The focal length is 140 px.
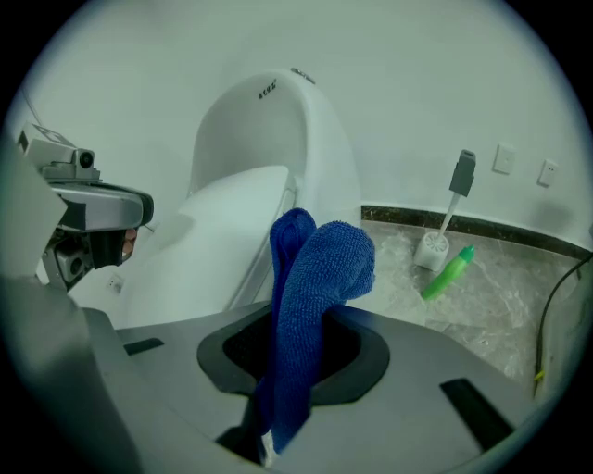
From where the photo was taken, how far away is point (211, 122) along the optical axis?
0.265 meters

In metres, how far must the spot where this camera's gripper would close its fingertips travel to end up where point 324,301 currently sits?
0.041

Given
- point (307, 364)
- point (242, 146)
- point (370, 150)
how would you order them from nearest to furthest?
1. point (307, 364)
2. point (242, 146)
3. point (370, 150)

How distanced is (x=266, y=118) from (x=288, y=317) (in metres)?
0.288

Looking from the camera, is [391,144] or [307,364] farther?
[391,144]

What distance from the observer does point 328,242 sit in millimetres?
91

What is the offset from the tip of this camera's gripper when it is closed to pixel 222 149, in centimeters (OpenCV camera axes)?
(-17.8, -26.7, 19.1)

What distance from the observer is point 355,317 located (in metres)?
0.070

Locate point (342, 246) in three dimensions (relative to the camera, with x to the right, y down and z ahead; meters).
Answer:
(0.030, 0.008, 0.088)

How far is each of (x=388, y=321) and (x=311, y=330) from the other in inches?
1.67

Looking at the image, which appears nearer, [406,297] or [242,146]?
[242,146]

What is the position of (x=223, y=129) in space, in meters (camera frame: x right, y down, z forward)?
(-0.173, -0.252, 0.266)

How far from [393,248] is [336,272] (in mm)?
556

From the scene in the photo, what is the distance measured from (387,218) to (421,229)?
160mm

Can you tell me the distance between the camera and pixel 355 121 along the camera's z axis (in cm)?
38.4

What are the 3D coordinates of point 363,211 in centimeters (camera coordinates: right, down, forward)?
(31.1, -10.6, 60.8)

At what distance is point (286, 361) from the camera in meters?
0.066

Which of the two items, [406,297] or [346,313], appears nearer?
[346,313]

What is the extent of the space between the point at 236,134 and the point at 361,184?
0.489 m

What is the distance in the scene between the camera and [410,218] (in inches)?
19.97

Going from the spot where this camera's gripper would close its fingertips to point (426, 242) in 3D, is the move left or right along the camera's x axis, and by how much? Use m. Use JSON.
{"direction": "right", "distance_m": 0.447}

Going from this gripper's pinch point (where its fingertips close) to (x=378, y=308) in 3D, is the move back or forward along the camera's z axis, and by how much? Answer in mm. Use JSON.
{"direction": "forward", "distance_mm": 281}

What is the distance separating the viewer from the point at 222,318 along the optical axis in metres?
0.066

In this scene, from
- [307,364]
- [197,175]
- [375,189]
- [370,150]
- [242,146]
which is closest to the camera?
[307,364]

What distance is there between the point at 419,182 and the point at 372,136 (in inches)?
9.61

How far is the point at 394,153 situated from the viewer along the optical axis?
393 mm

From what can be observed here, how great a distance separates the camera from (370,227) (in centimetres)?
60.6
